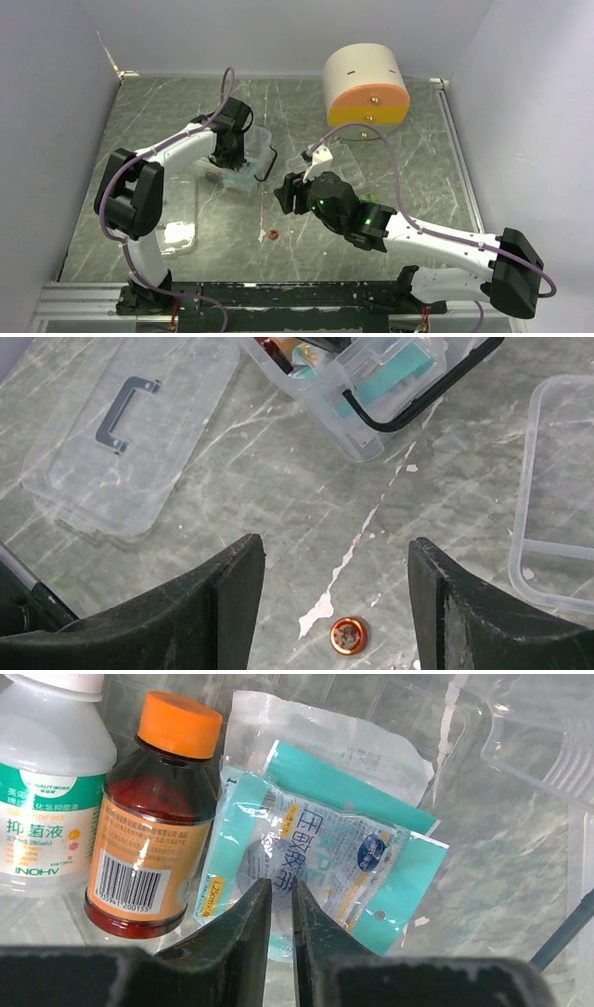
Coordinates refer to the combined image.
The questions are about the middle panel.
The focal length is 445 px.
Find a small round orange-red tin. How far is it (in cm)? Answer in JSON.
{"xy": [348, 635], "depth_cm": 30.9}
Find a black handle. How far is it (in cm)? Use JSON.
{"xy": [446, 377], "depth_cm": 27.4}
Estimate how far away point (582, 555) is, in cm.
28.6
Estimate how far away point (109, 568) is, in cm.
39.9
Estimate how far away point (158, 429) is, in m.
0.432
